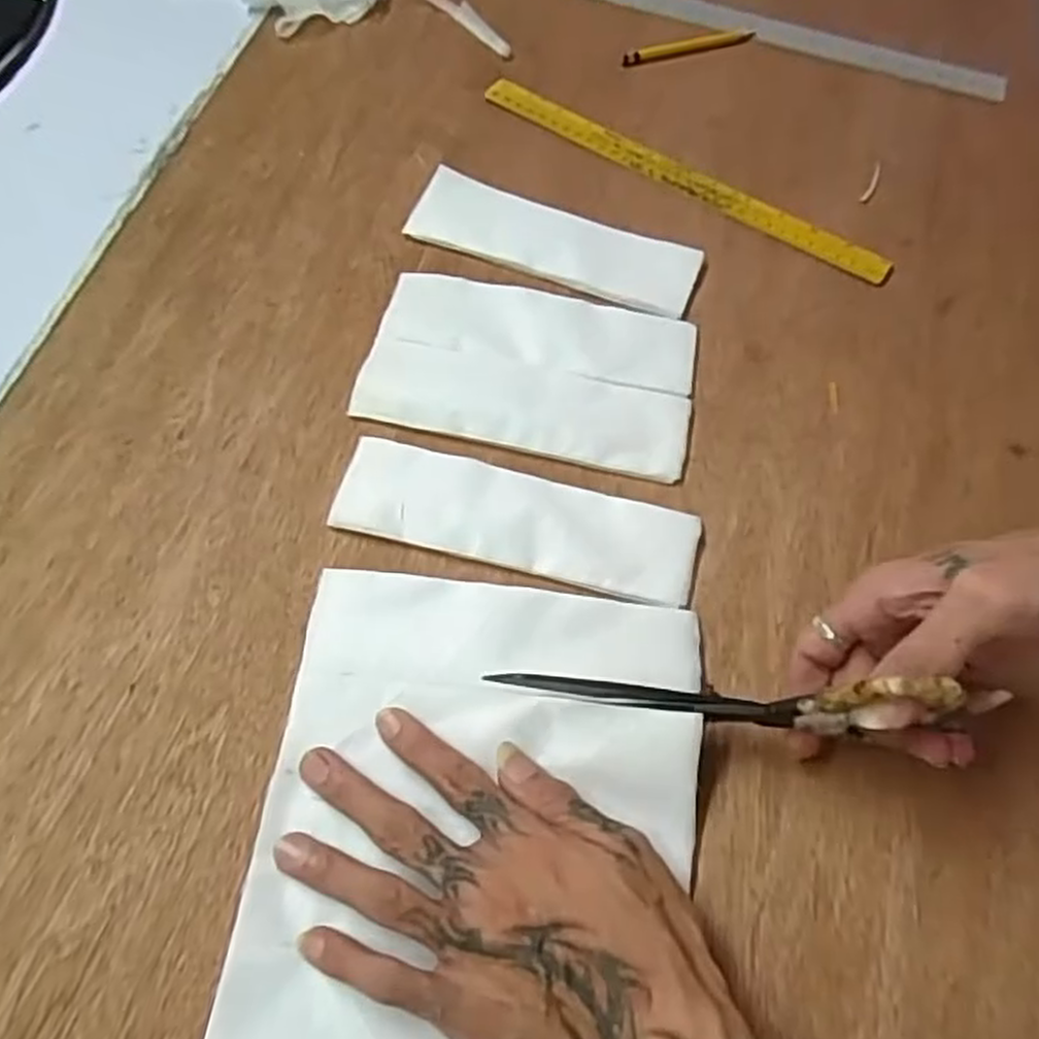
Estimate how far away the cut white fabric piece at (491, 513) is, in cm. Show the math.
Endpoints: (341, 480), (694, 567)
True span ≈ 18.9 cm
Span in pixels = √((694 − 341)² + (567 − 480)²) = 364 px
Focal length ≈ 820 px
Depth = focal length × true span ÷ span in pixels = 820 × 18.9 ÷ 364 = 42.6 cm
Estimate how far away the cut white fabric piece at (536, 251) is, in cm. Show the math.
Endpoints: (418, 198), (693, 290)
True span ≈ 18.5 cm
Span in pixels = √((693 − 418)² + (290 − 198)²) = 290 px
Depth = focal length × true span ÷ span in pixels = 820 × 18.5 ÷ 290 = 52.3 cm
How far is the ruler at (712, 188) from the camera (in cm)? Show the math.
Endpoints: (489, 86), (890, 276)
True span ≈ 30.7 cm
Span in pixels = √((890 − 489)² + (276 − 86)²) = 444 px
Depth = focal length × true span ÷ span in pixels = 820 × 30.7 ÷ 444 = 56.7 cm
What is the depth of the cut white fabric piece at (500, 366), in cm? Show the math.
Endpoints: (374, 338), (692, 405)
True span ≈ 18.8 cm
Span in pixels = √((692 − 374)² + (405 − 338)²) = 325 px
Depth = focal length × true span ÷ span in pixels = 820 × 18.8 ÷ 325 = 47.4 cm
